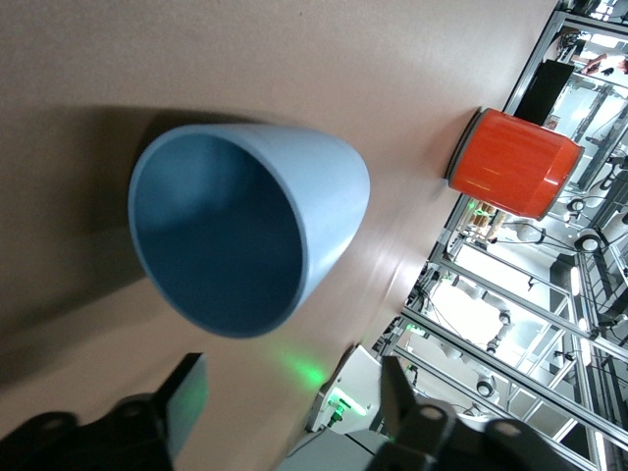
Report the depth value at the spot at (117, 203). [cm] Depth: 14.1 cm.
How far does the camera sit from the spot at (163, 261), in cm? Estimated at 15.6 cm.
From this vantage point, how far off is the spot at (231, 347), in cm? Somewhere near 28.9 cm.
Find the distance between the spot at (256, 282) and the spot at (494, 62). [cm] It's about 69.1 cm.
Depth estimate for the spot at (241, 275), please. [cm] Somewhere near 17.5 cm.
